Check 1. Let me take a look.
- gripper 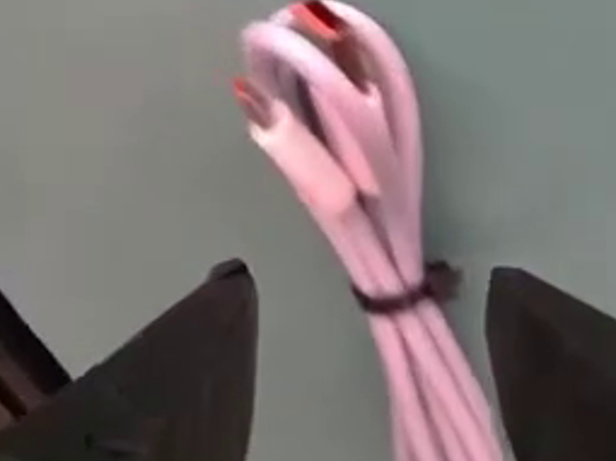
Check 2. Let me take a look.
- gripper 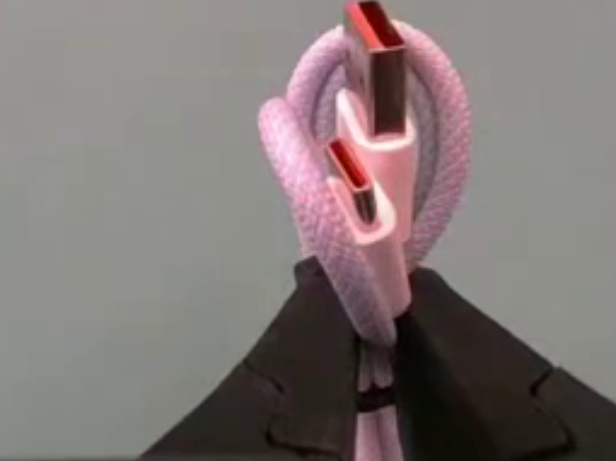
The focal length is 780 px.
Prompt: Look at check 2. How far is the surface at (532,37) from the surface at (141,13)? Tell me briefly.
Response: The distance is about 14 cm.

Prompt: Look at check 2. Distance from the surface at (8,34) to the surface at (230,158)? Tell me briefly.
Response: Around 9 cm.

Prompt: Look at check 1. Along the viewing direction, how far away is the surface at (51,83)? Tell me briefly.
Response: About 13 cm from the camera.

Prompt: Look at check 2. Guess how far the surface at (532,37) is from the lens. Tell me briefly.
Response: Maybe 28 cm.

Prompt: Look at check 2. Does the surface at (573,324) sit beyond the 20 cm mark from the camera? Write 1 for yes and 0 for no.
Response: 1

